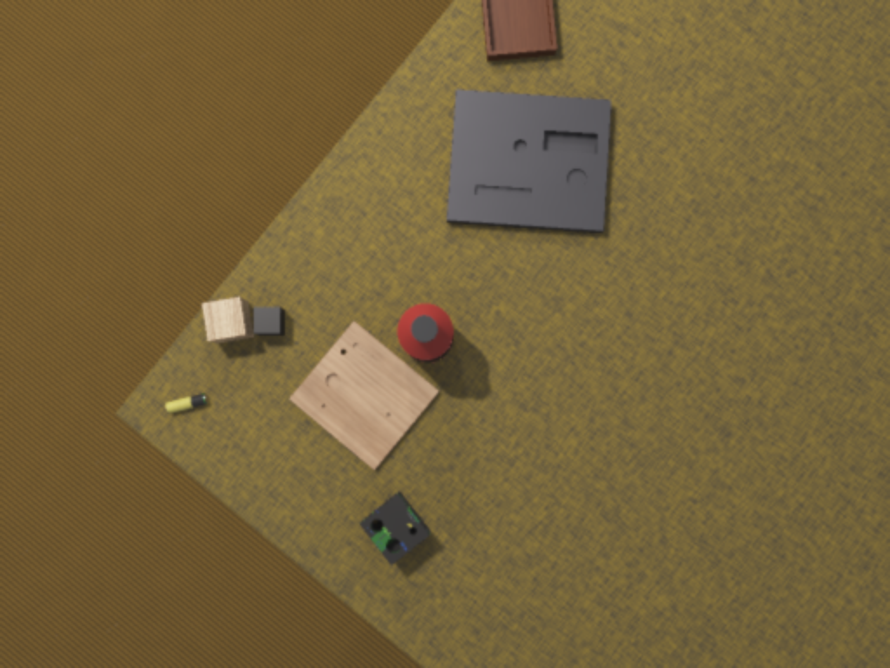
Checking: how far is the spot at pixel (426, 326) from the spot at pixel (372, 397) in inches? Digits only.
6.7

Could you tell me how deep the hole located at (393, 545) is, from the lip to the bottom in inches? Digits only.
0.7

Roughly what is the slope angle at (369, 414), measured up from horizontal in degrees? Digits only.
0

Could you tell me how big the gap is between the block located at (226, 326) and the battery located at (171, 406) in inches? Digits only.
2.5

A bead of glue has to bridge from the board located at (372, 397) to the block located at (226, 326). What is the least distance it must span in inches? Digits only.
3.4

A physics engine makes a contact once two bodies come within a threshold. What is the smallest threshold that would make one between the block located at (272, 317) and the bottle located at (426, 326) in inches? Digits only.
5.9

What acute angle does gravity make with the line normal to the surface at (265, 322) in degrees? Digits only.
0

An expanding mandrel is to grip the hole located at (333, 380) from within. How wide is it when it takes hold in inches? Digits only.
0.7

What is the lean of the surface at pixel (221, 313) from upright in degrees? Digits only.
90

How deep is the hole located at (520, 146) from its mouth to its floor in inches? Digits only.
0.3

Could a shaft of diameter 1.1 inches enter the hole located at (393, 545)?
Nope.

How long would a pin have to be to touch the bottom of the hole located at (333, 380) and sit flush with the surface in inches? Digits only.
0.2

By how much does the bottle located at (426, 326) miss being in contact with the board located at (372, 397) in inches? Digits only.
0.4

